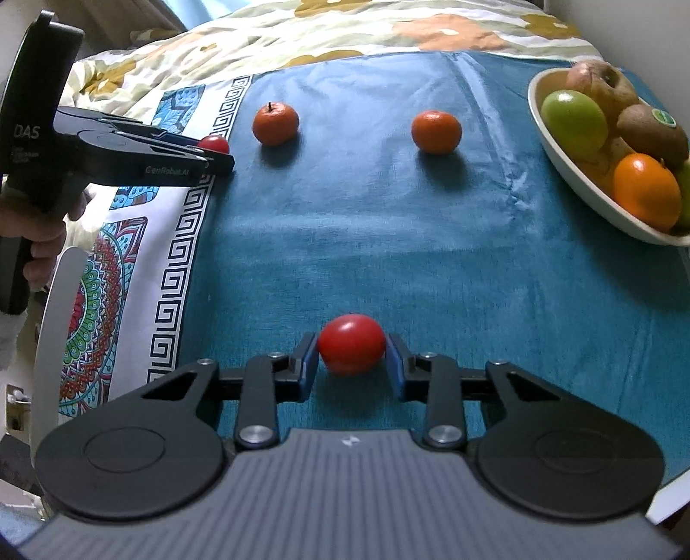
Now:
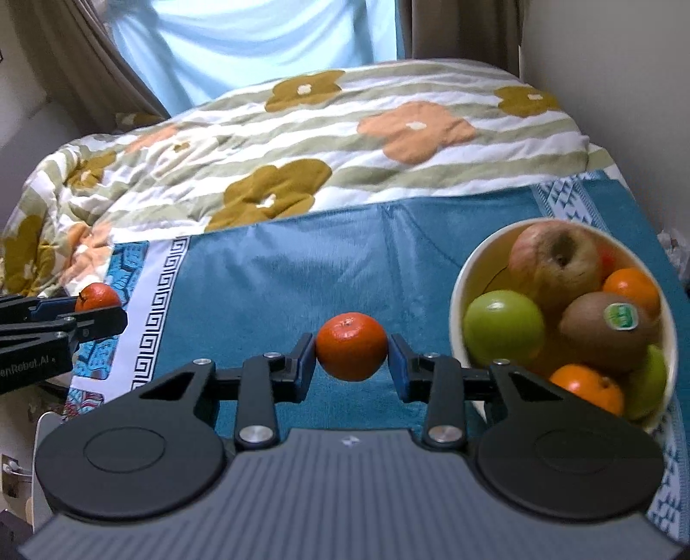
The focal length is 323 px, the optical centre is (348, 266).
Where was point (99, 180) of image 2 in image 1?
[119, 85]
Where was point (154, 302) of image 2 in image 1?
[215, 123]
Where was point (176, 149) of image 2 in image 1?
[202, 50]
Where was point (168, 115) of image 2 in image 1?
[186, 29]
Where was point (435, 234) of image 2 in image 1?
[496, 74]
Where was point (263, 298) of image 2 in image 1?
[342, 104]
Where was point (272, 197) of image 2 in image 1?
hidden
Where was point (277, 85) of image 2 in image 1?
out of view
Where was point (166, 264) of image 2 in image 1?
[227, 95]
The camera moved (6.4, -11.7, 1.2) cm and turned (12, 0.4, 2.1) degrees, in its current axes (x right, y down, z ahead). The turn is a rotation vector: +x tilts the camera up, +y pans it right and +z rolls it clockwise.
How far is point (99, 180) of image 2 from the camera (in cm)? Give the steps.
In image 1: (119, 85)
Lens distortion: too large to triangulate
Depth by eye ≈ 84.9 cm
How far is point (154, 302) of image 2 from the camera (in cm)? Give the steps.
In image 1: (215, 123)
Lens distortion: too large to triangulate
Depth by eye ≈ 29.8 cm
